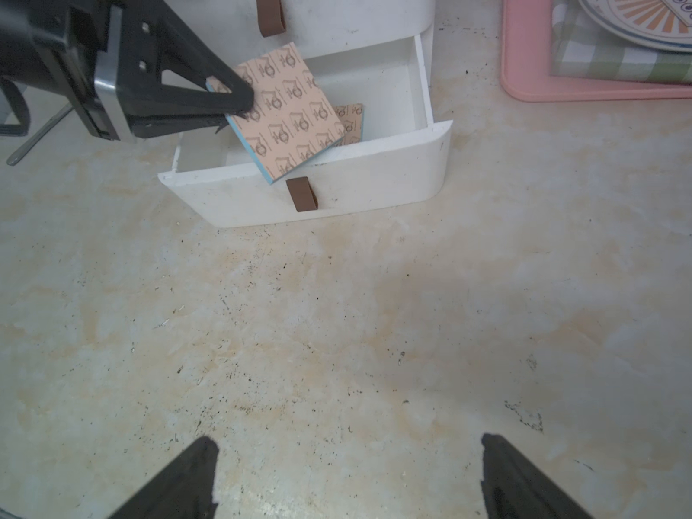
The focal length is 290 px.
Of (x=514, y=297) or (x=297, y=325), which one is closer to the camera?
(x=514, y=297)

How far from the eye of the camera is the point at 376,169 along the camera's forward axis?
9.76 inches

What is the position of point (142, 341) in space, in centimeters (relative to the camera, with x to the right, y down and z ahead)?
(-21.4, 8.1, 30.6)

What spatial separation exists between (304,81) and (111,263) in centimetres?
30.6

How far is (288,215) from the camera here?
30.8cm

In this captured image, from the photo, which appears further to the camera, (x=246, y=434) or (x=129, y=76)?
(x=246, y=434)

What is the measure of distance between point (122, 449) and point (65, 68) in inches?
11.43

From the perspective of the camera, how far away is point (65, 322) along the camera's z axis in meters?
0.34

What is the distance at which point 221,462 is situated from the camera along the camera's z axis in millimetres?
248

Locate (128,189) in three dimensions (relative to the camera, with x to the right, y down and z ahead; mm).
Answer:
(-287, -86, 393)

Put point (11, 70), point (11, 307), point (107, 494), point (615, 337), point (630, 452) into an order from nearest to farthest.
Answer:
point (11, 70), point (630, 452), point (615, 337), point (107, 494), point (11, 307)

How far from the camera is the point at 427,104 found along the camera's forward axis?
247 millimetres

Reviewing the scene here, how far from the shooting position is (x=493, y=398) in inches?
8.72

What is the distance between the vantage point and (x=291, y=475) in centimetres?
23.4

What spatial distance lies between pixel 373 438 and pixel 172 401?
0.634 ft

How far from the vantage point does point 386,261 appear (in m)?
0.28

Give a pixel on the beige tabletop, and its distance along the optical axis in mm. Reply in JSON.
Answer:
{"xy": [346, 314], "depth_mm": 269}

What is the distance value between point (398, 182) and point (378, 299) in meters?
0.10
